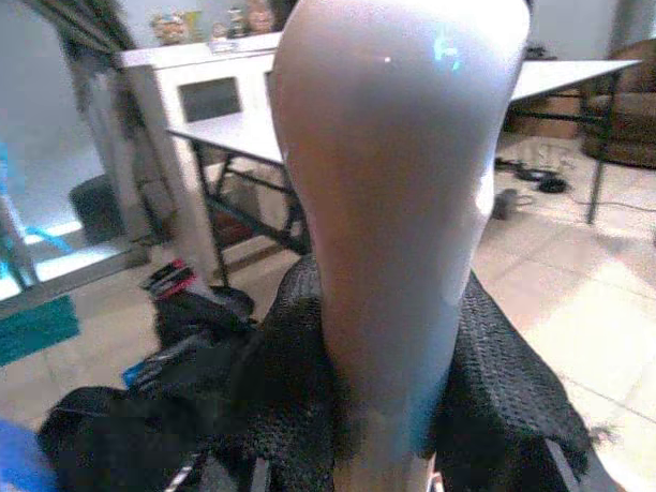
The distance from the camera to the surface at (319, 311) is 67 millimeters.
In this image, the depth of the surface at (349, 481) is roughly 73 millimeters.
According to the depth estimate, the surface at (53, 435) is 822 millimeters from the camera.
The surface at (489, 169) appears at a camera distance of 66 millimeters.
